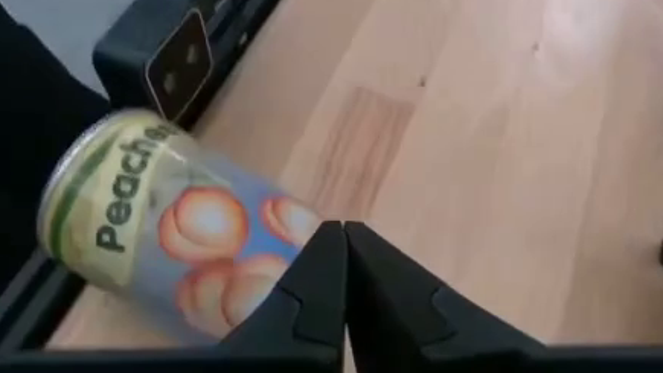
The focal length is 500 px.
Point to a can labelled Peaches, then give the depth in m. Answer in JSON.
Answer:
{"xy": [166, 235], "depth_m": 0.159}

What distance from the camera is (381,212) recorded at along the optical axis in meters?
0.235

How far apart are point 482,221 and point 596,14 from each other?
16.5cm

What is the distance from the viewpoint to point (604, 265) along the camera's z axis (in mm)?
235

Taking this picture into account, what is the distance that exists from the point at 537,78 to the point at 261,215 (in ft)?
0.625

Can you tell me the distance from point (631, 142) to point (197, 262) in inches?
9.12

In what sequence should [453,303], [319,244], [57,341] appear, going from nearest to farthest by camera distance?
[453,303] < [319,244] < [57,341]

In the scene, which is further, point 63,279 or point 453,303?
point 63,279

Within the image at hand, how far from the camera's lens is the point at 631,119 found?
273 mm

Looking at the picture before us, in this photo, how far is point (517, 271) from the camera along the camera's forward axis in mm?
230

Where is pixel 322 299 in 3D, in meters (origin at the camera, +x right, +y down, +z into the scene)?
(-0.001, 0.016, 0.072)

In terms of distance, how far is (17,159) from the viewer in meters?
0.467

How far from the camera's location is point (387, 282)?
0.258 feet

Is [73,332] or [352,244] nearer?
[352,244]

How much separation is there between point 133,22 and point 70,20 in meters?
1.215

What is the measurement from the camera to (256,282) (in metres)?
0.157

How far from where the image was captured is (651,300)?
9.08 inches

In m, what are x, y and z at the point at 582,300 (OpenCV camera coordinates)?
(0.110, 0.050, 0.227)
